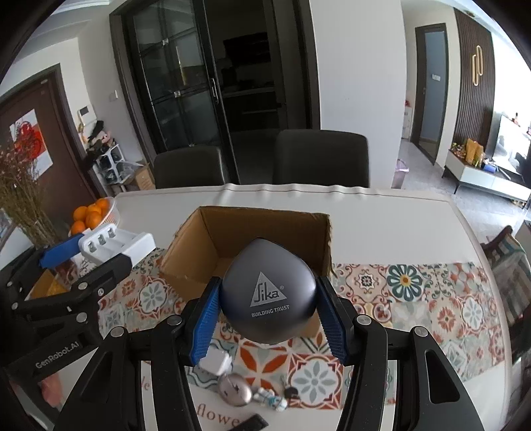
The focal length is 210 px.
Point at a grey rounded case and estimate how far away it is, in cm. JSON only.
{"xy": [269, 298], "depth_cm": 9.6}
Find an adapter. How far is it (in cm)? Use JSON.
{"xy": [216, 361], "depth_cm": 26.8}
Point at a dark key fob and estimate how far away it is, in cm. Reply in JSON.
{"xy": [292, 393], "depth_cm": 23.8}
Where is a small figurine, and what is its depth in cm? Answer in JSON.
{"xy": [270, 400], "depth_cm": 22.1}
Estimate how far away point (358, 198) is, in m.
0.558
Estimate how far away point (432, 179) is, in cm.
183.2
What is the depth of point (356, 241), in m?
0.447
